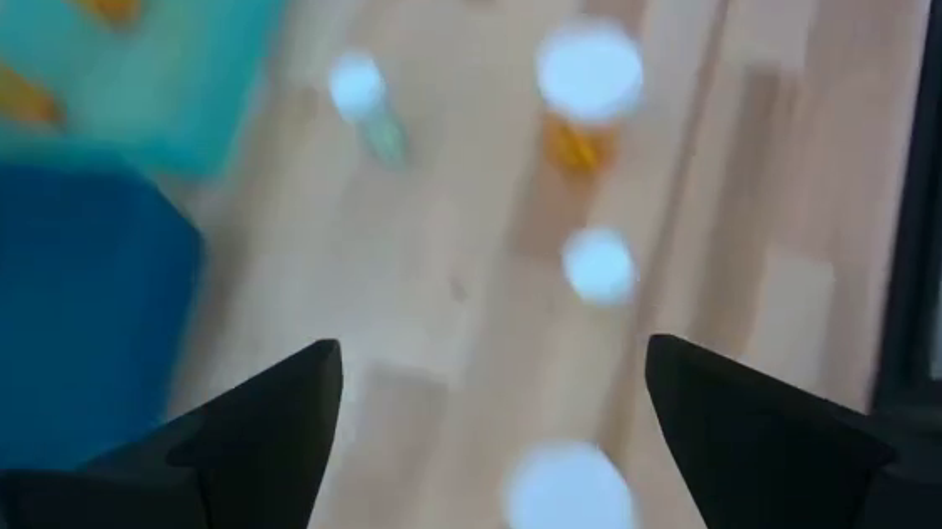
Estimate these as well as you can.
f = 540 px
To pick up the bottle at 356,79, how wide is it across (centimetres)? 2.3 cm.
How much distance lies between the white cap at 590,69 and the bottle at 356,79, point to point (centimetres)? 11.4 cm.
